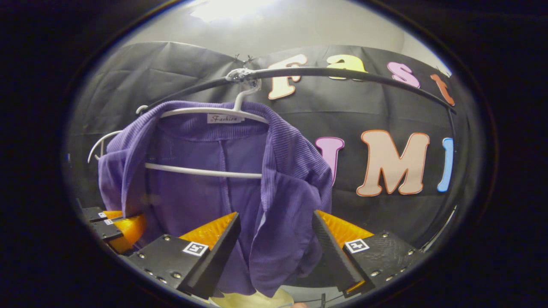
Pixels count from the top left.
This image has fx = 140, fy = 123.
Quick one: the spot at (298, 169) or the spot at (285, 106), which is farther out from the camera? Answer: The spot at (285, 106) is the more distant one.
camera to the spot at (311, 207) longer than camera to the spot at (377, 166)? True or false? Answer: false
Let me check the distance from the spot at (285, 106) to the spot at (358, 134). Answer: Roughly 38.5 centimeters.
In three-dimensional space, how far apart are the spot at (298, 169) and the spot at (377, 166)? Answer: Around 41.6 centimeters.
Determine whether the spot at (362, 116) is positioned at a distance of less than 20 centimeters from the camera. True or false? Answer: false
quick check: the spot at (225, 124) or the spot at (358, 134) closer to cam? Answer: Pretty sure it's the spot at (225, 124).
Can you measure the spot at (311, 207) to the spot at (225, 124)? Answer: I get 19.1 centimeters.
